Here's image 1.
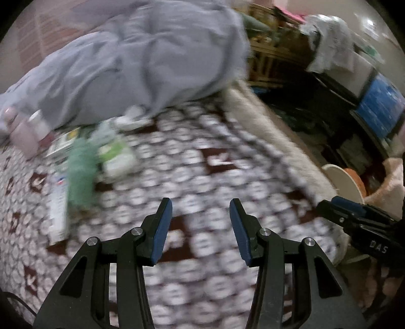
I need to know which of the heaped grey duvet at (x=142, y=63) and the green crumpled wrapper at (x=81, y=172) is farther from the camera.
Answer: The heaped grey duvet.
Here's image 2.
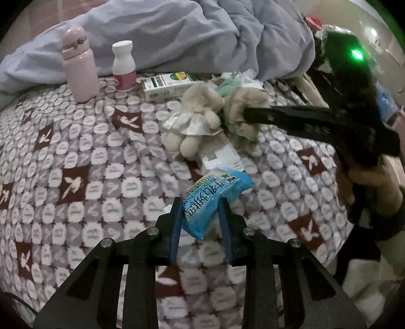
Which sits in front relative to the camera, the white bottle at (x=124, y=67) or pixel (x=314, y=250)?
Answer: Pixel (x=314, y=250).
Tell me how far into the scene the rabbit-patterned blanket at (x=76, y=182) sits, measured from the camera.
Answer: 15.4 cm.
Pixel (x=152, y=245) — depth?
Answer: 6.9 cm.
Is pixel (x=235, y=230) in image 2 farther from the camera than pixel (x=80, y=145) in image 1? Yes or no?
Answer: No.
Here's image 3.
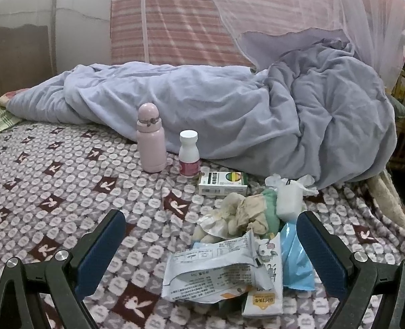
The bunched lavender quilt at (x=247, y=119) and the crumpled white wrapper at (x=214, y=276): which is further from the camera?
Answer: The bunched lavender quilt.
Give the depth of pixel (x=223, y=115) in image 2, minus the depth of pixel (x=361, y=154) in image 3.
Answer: -15.5 cm.
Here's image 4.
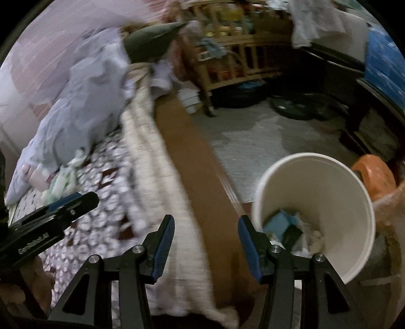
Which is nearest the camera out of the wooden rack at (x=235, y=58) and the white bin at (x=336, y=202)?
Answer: The white bin.
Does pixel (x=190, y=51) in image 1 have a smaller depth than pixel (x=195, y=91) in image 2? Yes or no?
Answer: No.
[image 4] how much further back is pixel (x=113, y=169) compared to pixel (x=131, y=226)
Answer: 11.6 cm.
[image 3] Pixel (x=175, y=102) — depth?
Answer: 52.9 cm.
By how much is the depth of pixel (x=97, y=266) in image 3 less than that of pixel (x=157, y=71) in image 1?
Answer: 14.8 cm.
